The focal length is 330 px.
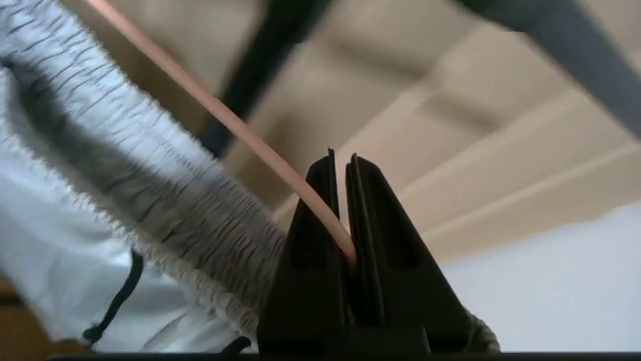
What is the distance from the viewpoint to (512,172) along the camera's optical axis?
58.3cm

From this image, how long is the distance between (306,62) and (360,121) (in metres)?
0.14

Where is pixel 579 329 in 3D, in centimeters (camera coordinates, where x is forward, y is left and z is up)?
(76.4, -61.9, -34.9)

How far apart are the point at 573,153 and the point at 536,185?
9.9 centimetres

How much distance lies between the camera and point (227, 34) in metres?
0.32

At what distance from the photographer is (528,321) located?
33.24 inches

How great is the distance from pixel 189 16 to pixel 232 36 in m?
0.04

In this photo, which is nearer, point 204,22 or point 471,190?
point 204,22

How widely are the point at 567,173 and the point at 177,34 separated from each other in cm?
65.3

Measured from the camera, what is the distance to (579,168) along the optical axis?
1.841ft

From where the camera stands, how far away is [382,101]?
43.5cm

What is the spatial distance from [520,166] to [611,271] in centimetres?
37.8

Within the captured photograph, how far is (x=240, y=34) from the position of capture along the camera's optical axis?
12.53 inches

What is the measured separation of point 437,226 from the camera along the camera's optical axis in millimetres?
789

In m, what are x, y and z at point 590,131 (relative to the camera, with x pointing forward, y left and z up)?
(0.483, -0.409, 0.075)

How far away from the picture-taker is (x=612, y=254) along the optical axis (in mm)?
688

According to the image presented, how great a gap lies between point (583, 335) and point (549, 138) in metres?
0.57

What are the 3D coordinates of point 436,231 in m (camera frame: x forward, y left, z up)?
(0.817, -0.296, -0.124)

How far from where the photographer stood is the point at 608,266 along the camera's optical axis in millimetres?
697
